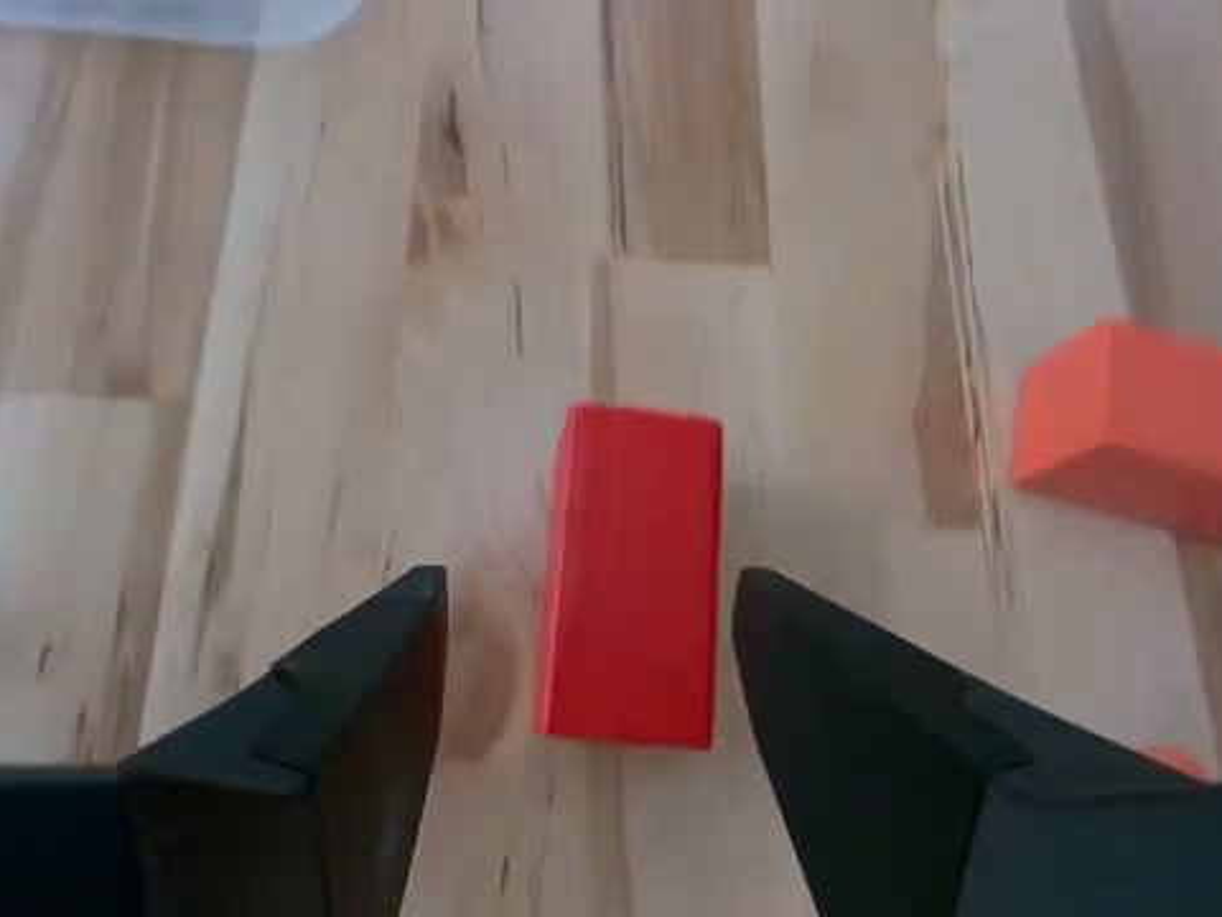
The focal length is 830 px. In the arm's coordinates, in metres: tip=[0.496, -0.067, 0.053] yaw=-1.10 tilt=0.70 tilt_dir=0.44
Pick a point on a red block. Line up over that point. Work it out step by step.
Red block: pixel (630, 607)
Going straight down, the gripper lands at: (586, 643)
Gap right in the picture ≈ 0.008 m
Gap up in the picture ≈ 0.006 m
Picture right, in the arm's axes = (cos(yaw), sin(yaw)) = (cos(-1.10), sin(-1.10)) = (0.454, -0.891)
Picture up, in the arm's axes = (-sin(yaw), cos(yaw)) = (0.891, 0.454)
Move = gap right * picture right + gap up * picture up = 0.008 * (0.454, -0.891) + 0.006 * (0.891, 0.454) = (0.009, -0.004) m
Goal = tip + move = (0.496, -0.067) + (0.009, -0.004) = (0.505, -0.071) m
Length of the move = sqrt(0.009^2 + (-0.004)^2) = 0.010 m
Lined up already (within 0.02 m)? 0.010 < 0.02, so yes
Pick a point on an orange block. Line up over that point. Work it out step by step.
Orange block: pixel (1187, 472)
Going straight down, the gripper lands at: (586, 643)
Gap right in the picture ≈ 0.117 m
Gap up in the picture ≈ 0.033 m
Picture right, in the arm's axes = (cos(yaw), sin(yaw)) = (cos(-1.10), sin(-1.10)) = (0.454, -0.891)
Picture up, in the arm's axes = (-sin(yaw), cos(yaw)) = (0.891, 0.454)
Move = gap right * picture right + gap up * picture up = 0.117 * (0.454, -0.891) + 0.033 * (0.891, 0.454) = (0.083, -0.089) m
Goal = tip + move = (0.496, -0.067) + (0.083, -0.089) = (0.579, -0.156) m
Length of the move = sqrt(0.083^2 + (-0.089)^2) = 0.122 m
Lined up already (within 0.02 m)? 0.122 >= 0.02, so no
